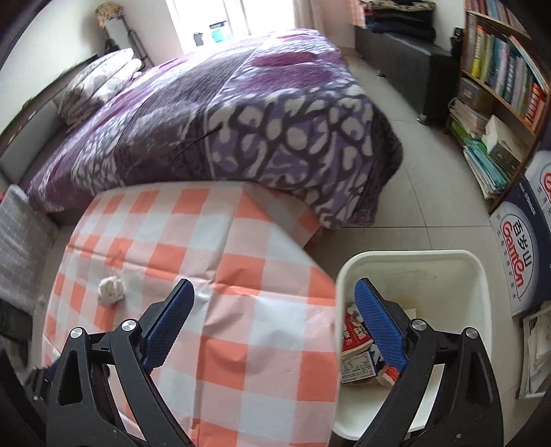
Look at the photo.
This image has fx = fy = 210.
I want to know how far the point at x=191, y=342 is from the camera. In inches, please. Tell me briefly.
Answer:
The depth of the point at x=191, y=342 is 8.0 in.
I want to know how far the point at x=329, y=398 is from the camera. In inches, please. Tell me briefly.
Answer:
The depth of the point at x=329, y=398 is 5.8 in.
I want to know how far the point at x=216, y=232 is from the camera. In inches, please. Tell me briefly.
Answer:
The depth of the point at x=216, y=232 is 11.2 in.
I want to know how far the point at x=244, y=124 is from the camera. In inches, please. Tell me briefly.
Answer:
The depth of the point at x=244, y=124 is 12.1 in.
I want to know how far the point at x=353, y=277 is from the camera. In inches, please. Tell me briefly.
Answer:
The depth of the point at x=353, y=277 is 9.2 in.
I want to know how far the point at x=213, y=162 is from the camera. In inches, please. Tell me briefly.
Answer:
The depth of the point at x=213, y=162 is 13.7 in.
